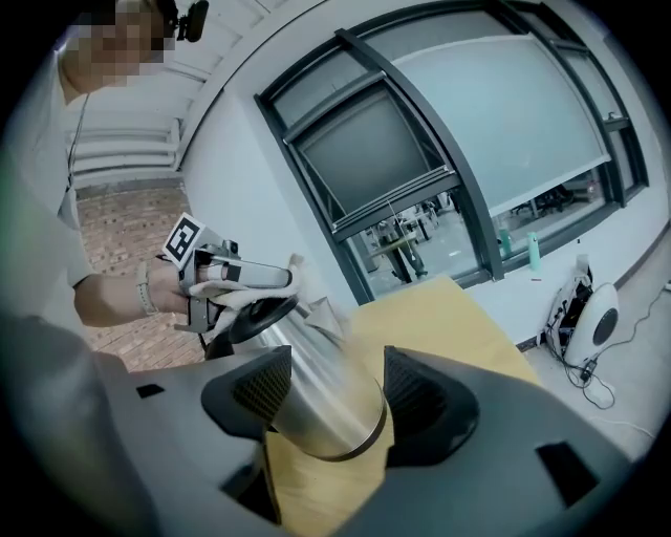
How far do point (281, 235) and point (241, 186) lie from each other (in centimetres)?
49.0

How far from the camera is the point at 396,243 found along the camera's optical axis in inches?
63.53

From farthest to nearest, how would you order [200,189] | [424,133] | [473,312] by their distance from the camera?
[200,189], [424,133], [473,312]

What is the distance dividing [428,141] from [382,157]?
0.350 metres

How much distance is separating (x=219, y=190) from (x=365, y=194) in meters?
1.160

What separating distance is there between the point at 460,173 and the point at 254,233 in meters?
1.290

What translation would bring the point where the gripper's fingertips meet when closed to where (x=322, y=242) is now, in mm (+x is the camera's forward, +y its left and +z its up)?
(910, 86, 225)

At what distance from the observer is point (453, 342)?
23.4 cm

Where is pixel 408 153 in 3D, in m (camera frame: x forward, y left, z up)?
(0.921, -0.507, 0.820)

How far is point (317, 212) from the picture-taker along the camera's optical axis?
3.421ft

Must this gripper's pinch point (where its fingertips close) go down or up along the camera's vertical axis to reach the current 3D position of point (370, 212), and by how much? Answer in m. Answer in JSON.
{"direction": "up", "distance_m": 0.403}

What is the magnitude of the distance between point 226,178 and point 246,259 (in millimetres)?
640

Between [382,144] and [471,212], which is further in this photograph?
[382,144]

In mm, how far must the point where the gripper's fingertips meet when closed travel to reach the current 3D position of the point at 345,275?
993

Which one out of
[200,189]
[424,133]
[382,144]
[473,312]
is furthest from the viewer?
[200,189]

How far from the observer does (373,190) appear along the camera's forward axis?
111.4 centimetres

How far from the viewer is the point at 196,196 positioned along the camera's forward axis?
1184 mm

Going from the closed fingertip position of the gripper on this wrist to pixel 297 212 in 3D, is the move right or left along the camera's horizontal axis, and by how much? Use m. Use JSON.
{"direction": "left", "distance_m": 0.228}

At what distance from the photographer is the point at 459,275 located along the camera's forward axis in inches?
36.25

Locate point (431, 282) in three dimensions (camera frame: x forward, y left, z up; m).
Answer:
(0.480, -0.314, -0.044)

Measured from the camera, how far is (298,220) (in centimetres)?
87.7

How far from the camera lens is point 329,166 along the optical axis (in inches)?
44.41

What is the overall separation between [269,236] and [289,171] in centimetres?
49.6

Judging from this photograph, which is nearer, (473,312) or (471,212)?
(473,312)

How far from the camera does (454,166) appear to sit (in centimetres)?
65.2

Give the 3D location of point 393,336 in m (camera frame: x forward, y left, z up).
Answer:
(0.347, -0.135, -0.158)

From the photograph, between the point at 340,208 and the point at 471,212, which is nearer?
the point at 471,212
